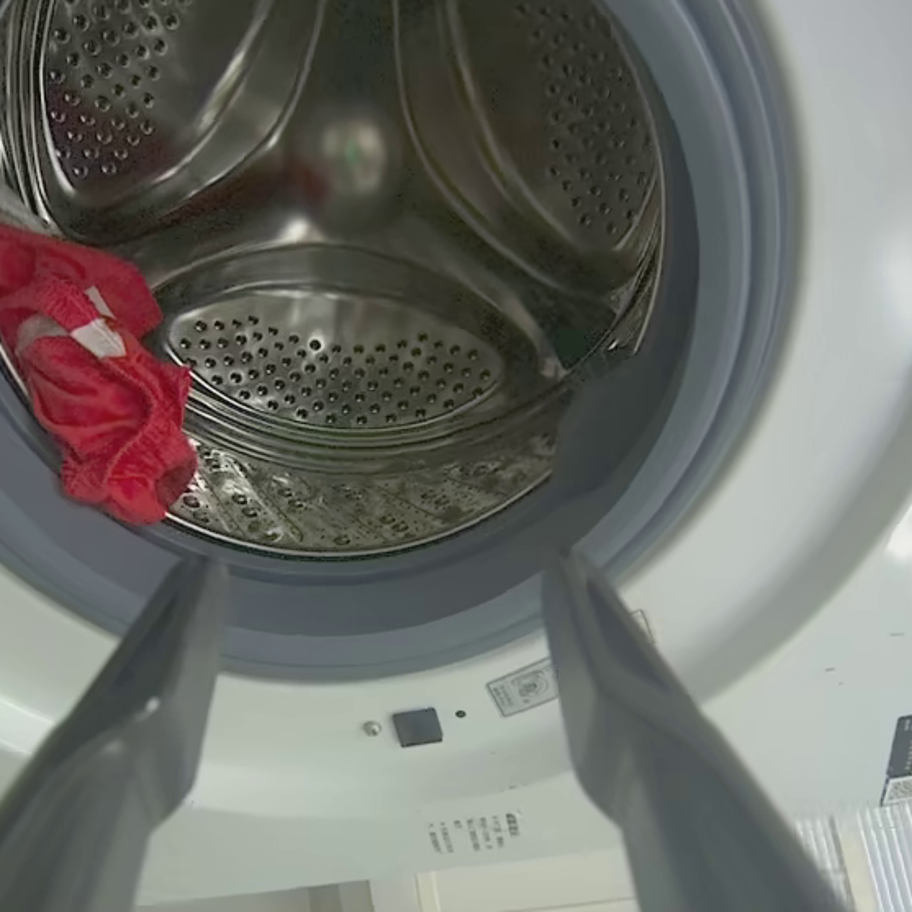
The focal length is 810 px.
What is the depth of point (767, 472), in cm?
32.5
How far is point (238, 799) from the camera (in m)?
0.418
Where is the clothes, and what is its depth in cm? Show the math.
Position in the image: (89, 397)
Opposite edges: (43, 234), (163, 518)
Size in pixels = √((163 − 43)² + (518 − 234)²) = 308 px
Real size ≈ 16.2 cm
Depth = focal length × real size ÷ size in pixels = 810 × 16.2 ÷ 308 = 42.6 cm
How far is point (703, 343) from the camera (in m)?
0.294
